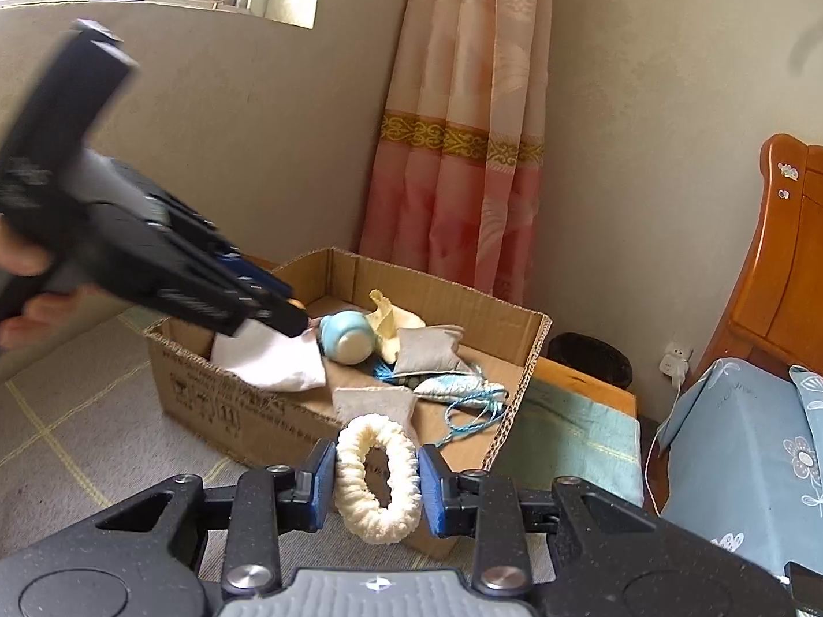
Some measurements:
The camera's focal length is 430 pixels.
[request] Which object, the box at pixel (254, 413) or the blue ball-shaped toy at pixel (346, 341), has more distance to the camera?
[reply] The blue ball-shaped toy
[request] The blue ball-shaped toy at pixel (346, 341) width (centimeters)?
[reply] 5.1 cm
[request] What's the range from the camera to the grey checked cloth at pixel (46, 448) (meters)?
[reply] 0.269 m
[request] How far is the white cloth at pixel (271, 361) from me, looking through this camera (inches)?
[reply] 14.3 in
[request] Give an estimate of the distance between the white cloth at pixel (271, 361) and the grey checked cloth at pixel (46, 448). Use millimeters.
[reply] 216 mm
